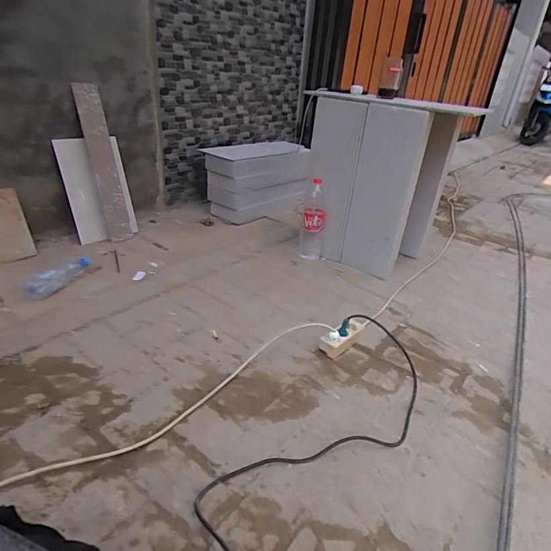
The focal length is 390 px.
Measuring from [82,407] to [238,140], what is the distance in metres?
1.85

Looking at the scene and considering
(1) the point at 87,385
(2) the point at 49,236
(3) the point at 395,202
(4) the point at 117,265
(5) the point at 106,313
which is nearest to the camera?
(1) the point at 87,385

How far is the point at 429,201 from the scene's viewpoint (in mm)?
1604

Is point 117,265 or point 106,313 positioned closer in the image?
point 106,313

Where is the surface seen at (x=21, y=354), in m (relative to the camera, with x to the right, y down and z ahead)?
(-0.667, 0.207, 1.028)

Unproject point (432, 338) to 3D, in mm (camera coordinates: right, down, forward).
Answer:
(479, 191, 1190)

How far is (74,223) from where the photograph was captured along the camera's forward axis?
5.873 feet

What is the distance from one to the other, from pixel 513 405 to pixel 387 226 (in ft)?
2.36

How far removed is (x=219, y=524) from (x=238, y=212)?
5.103 feet

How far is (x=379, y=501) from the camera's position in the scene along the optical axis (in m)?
0.71

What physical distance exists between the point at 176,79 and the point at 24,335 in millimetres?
1602

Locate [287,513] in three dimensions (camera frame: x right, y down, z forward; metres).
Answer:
(0.022, 0.415, 0.681)

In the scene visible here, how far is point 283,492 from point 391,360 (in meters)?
0.49

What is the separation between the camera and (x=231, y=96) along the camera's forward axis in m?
2.31

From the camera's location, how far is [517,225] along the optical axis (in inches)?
88.90

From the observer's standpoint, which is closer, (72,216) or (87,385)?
(87,385)

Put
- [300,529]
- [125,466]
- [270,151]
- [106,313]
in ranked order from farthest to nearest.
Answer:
[270,151] > [106,313] > [125,466] > [300,529]

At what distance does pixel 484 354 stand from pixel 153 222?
5.324 feet

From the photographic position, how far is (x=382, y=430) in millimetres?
853

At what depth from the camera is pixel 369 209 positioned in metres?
1.48

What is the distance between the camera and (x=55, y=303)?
1.29 m

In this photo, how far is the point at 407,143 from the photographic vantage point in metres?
1.35

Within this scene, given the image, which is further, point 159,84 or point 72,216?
point 159,84
